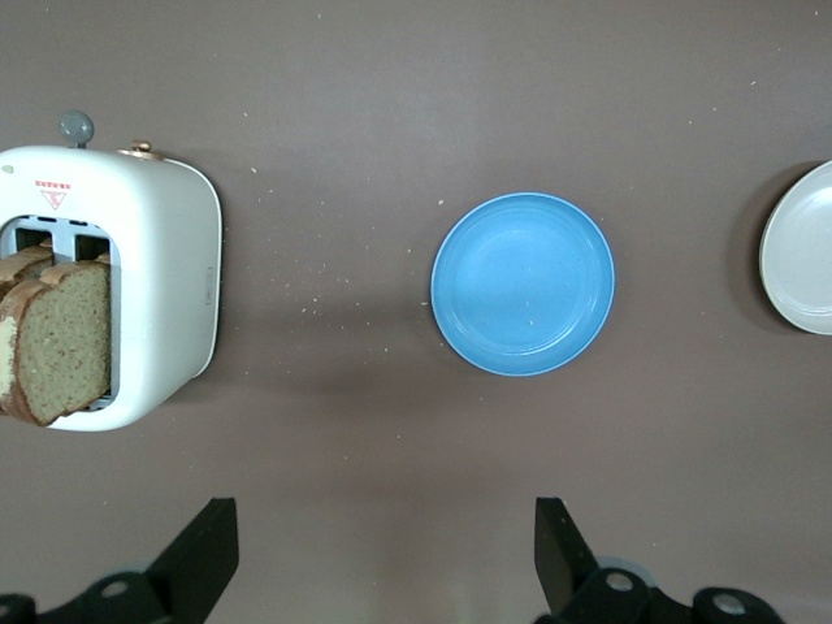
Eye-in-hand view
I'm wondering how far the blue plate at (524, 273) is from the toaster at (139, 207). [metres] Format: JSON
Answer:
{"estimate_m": 0.372}
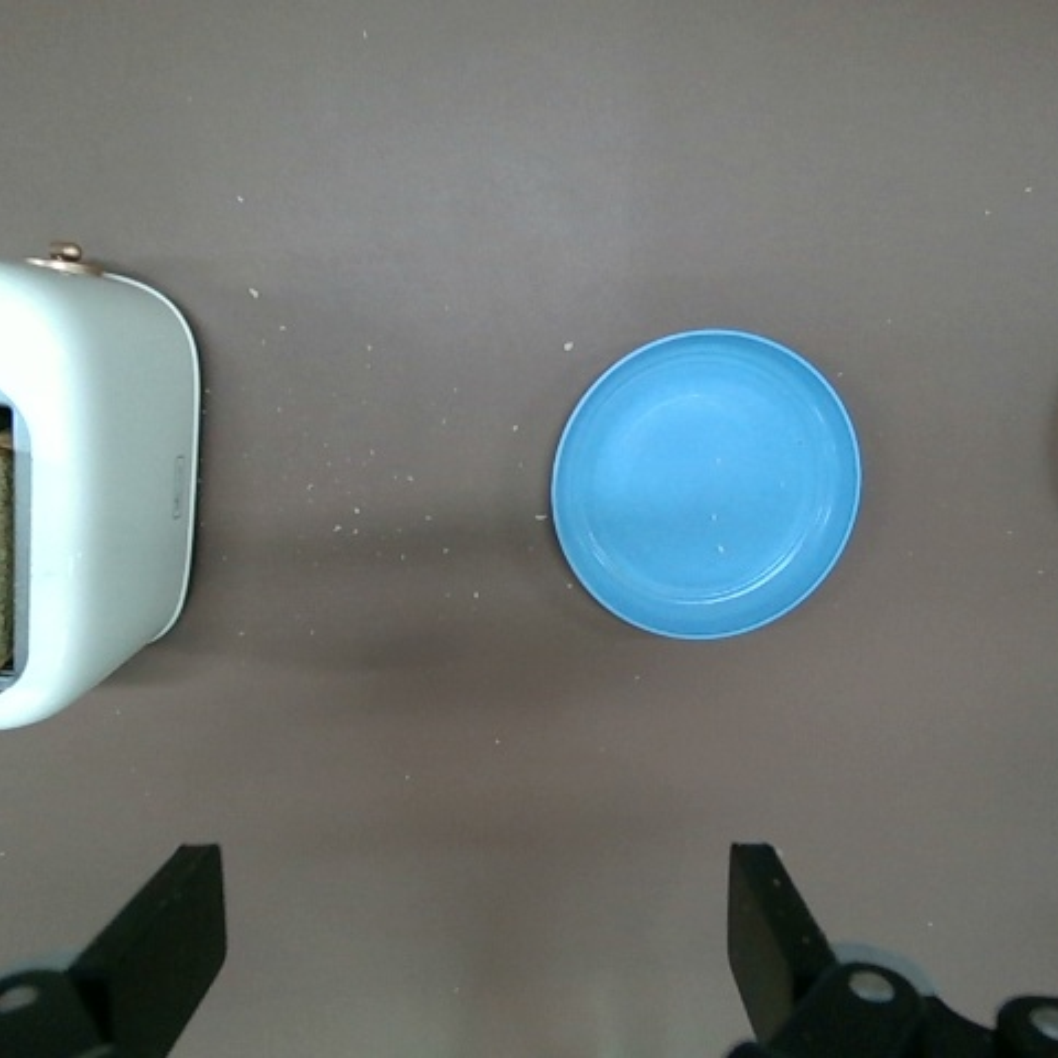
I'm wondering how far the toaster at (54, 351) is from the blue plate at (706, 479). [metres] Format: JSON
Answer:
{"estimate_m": 0.376}
